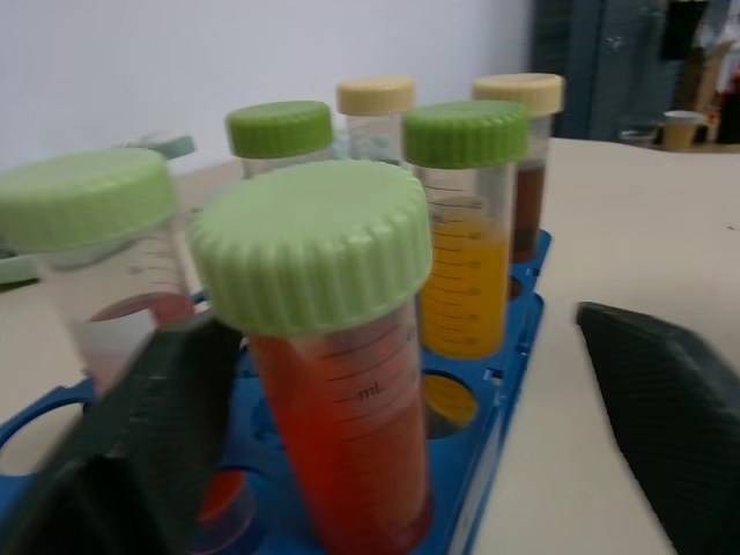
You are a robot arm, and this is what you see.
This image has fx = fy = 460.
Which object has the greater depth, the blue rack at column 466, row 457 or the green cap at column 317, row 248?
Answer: the blue rack
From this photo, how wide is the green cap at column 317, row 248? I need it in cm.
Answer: 3.4 cm
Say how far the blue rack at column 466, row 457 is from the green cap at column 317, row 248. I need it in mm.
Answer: 80 mm
